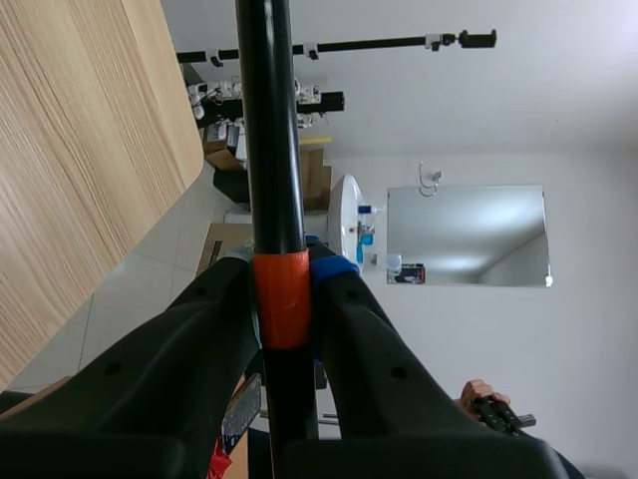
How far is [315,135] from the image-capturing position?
7.517 ft

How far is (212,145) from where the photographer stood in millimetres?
1934

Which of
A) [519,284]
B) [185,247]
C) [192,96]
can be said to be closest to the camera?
[192,96]

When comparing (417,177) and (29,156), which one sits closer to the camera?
(29,156)

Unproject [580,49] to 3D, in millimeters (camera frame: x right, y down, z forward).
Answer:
(1029, -758, 1550)

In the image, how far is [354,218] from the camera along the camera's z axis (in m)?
2.286

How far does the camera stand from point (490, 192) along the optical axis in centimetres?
240.3

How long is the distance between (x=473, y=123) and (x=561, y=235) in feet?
2.791

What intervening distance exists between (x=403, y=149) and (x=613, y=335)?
1.587m

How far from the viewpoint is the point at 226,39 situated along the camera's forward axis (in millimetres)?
1618

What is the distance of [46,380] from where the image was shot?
1055 millimetres

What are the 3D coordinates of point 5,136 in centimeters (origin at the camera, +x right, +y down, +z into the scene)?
(-23.2, -7.3, 27.9)

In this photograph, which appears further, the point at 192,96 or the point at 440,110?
the point at 440,110

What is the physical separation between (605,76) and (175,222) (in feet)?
6.529

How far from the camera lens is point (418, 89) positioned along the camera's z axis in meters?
1.890

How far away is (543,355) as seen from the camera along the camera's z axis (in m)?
2.148

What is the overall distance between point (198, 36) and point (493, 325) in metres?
2.108

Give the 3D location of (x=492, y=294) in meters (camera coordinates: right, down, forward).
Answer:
(0.981, 0.336, 2.273)

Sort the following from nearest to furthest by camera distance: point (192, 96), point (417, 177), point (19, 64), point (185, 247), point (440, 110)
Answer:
point (19, 64) → point (192, 96) → point (185, 247) → point (440, 110) → point (417, 177)

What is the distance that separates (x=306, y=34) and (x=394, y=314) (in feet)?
5.211

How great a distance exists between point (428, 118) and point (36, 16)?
204.1cm

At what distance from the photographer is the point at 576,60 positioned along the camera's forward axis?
5.289ft

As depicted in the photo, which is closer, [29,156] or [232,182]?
[29,156]
